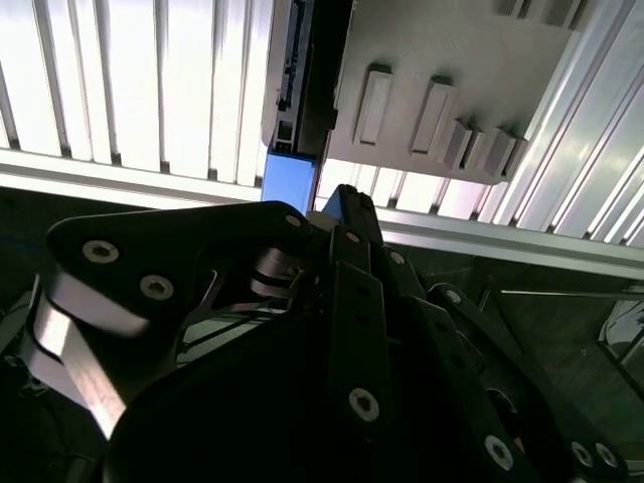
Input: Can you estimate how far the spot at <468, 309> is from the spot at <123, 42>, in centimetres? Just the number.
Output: 29.6
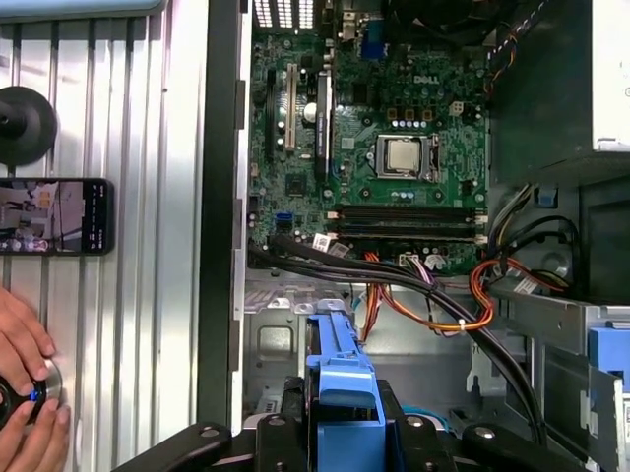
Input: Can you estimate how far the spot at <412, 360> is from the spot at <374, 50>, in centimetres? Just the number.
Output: 32.1
